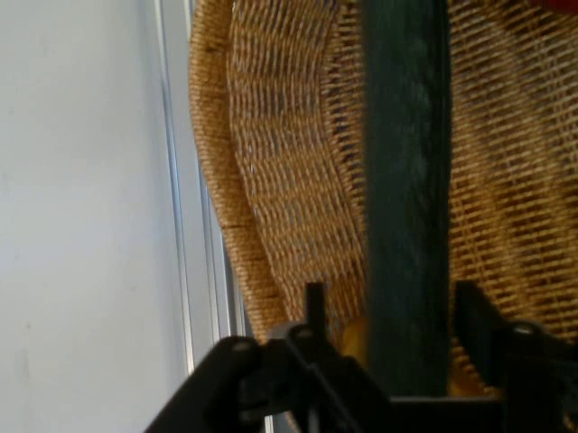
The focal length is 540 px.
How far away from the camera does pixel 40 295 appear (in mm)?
414

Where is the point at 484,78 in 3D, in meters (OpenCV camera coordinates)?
(0.100, -0.070, 0.282)

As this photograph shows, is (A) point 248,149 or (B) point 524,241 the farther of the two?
(A) point 248,149

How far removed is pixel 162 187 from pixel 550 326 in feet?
0.991

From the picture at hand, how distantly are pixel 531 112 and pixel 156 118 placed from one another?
0.289 metres

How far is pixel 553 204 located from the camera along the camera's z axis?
0.273 metres

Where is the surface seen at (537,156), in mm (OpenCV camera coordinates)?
(124, -30, 274)

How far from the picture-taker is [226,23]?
0.314 metres

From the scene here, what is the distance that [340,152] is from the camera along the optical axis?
33.0cm

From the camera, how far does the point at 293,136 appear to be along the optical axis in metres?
0.329

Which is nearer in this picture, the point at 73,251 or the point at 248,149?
the point at 248,149

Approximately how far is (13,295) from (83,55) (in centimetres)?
19.4

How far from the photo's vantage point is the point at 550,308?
0.916 feet

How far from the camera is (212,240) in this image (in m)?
0.425

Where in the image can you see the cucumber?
(407,179)

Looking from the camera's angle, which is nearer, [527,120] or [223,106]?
[527,120]

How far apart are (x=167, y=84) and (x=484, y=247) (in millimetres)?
276

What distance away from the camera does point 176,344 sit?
454 mm
